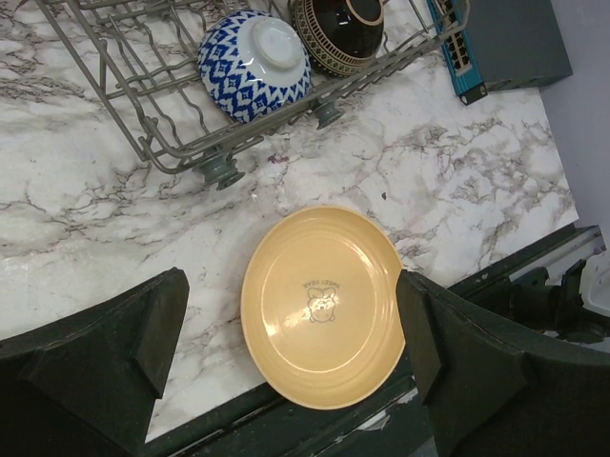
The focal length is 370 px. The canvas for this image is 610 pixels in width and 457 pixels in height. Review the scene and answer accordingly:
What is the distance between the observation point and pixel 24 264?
0.277m

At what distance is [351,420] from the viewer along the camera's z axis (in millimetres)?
393

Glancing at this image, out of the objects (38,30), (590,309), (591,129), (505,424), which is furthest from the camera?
(591,129)

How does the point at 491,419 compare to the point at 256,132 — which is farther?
the point at 256,132

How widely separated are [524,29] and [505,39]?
70 millimetres

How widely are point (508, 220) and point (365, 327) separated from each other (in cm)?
33.1

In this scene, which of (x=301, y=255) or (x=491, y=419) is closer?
(x=491, y=419)

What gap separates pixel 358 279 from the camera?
420 millimetres

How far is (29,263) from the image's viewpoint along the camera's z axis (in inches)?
10.98

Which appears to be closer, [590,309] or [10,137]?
[10,137]

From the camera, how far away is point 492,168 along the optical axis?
58.4 centimetres

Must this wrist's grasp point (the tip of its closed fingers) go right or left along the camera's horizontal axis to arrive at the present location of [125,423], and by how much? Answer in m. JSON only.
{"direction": "left", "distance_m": 0.043}

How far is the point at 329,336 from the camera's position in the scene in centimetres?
39.0

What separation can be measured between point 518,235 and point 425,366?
559 millimetres

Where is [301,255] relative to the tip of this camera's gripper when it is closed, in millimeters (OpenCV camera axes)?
(0, 5, 241)

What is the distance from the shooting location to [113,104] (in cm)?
32.7

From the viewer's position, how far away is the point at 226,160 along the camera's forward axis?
26.8 centimetres

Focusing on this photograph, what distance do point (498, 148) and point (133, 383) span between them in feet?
2.096

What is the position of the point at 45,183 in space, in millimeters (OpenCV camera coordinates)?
(-208, -39, 292)

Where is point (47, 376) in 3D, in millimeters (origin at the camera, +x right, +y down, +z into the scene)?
(-50, 28, 71)

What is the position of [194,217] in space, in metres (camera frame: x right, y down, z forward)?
(-0.105, -0.014, 0.346)

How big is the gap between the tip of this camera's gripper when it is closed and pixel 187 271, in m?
0.213

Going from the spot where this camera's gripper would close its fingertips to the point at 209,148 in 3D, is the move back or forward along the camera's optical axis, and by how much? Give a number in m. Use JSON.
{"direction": "forward", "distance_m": 0.108}

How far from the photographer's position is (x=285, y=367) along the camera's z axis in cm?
35.8

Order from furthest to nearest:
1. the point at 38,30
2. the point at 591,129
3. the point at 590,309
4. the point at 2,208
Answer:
the point at 591,129 > the point at 590,309 > the point at 38,30 > the point at 2,208

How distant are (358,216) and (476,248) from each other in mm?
232

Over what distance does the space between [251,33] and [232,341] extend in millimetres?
279
